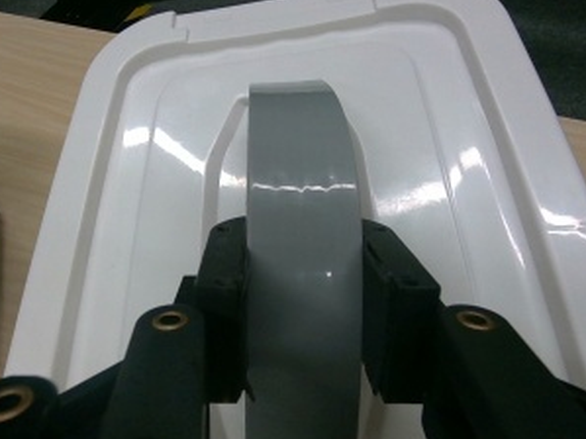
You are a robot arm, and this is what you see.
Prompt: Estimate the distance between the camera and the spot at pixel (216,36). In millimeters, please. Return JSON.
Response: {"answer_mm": 183}

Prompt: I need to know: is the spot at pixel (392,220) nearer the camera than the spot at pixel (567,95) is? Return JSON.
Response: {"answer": true}

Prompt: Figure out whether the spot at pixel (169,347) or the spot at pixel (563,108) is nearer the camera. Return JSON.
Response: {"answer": "spot at pixel (169,347)"}

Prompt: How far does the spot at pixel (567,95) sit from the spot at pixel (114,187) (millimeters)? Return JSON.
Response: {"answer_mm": 1418}

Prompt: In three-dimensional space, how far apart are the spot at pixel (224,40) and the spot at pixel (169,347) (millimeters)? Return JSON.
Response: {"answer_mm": 156}

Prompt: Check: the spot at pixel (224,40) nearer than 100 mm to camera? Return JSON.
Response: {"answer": false}

